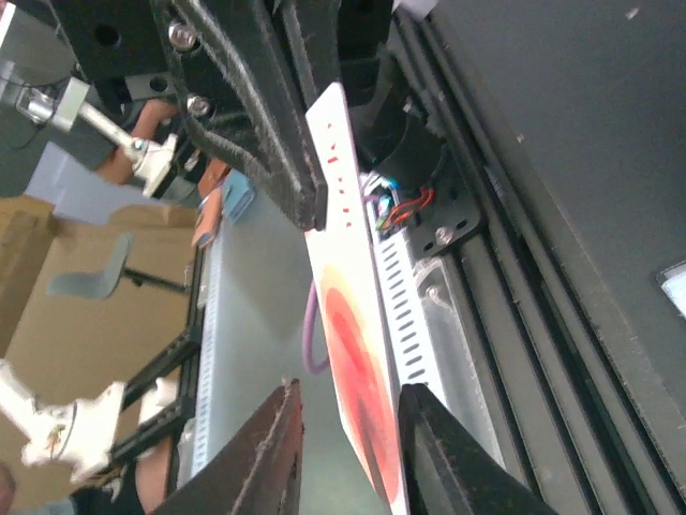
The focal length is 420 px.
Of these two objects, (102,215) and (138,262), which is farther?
(102,215)

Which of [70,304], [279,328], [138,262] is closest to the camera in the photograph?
[279,328]

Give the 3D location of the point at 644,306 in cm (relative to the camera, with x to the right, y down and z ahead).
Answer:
(17.7, 2.7, 23.9)

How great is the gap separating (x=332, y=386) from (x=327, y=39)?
37.2 cm

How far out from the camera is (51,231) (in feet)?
10.428

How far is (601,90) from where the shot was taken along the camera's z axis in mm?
307

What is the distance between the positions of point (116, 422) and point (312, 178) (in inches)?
34.83

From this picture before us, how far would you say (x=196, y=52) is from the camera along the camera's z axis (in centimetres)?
11.5

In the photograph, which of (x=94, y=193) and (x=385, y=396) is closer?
(x=385, y=396)

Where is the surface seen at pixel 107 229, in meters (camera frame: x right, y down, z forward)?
(-1.911, -0.246, 3.447)

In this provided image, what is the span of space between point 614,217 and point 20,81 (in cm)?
83.4

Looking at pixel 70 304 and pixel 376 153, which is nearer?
pixel 376 153

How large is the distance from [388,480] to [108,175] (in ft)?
4.724

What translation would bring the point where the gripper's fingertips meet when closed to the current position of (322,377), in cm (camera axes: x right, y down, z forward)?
(-2.0, 8.9, 33.9)

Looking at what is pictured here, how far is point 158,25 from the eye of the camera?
11.6 cm

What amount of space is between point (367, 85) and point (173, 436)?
2.197ft

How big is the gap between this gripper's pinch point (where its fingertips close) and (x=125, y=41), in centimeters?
12.1

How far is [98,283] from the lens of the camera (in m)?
2.160

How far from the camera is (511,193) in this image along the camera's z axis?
0.337 m

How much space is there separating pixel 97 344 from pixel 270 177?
306.8 centimetres

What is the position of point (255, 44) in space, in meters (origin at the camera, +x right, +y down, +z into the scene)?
(-0.017, -0.044, 0.086)

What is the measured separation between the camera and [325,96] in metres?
0.078

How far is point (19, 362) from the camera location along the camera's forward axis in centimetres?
243.9

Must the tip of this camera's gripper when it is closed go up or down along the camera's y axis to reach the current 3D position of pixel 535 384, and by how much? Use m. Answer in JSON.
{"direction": "down", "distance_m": 0.048}

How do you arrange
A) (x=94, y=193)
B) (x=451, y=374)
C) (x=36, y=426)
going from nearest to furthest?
(x=451, y=374), (x=36, y=426), (x=94, y=193)

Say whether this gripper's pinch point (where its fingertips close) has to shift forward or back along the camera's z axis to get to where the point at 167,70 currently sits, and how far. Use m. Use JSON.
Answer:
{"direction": "forward", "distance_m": 0.040}

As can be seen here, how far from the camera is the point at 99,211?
3.408 meters
